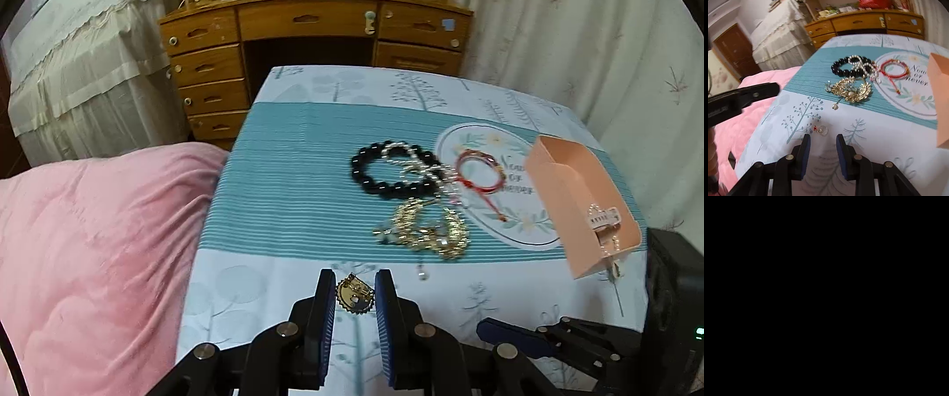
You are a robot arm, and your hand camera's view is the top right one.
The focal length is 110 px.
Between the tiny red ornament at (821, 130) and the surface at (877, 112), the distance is 9.1cm.
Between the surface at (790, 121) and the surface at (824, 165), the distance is 11.2cm.
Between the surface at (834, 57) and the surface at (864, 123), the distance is 22.5cm.
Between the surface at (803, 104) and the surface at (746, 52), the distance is 335.1cm.
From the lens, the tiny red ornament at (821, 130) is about 16.1cm away.
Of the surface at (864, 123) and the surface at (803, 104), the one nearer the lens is the surface at (864, 123).
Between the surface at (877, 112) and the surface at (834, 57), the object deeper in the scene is the surface at (834, 57).
